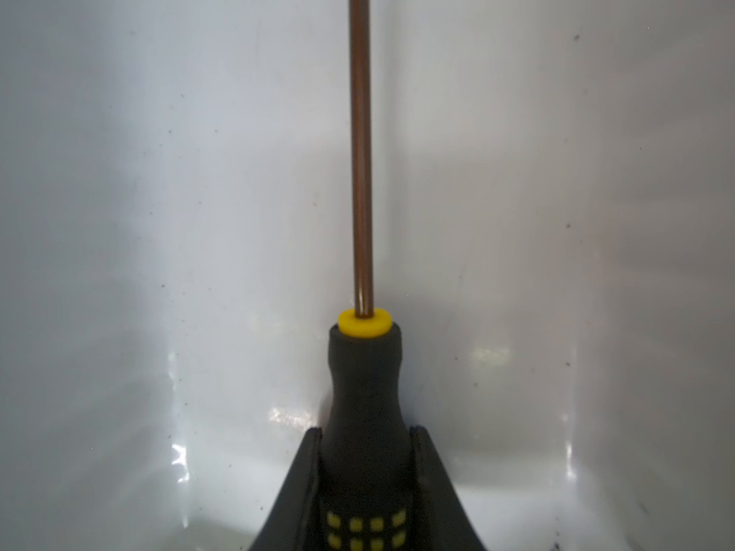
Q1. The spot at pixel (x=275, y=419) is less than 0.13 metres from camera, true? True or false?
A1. True.

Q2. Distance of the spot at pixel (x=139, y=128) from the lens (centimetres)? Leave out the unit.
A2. 9

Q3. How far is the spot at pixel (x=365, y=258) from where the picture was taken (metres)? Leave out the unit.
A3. 0.08

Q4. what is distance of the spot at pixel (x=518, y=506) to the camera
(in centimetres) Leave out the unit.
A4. 11

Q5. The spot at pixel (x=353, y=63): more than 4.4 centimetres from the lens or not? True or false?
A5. True.

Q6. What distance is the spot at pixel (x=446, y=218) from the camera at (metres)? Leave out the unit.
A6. 0.09

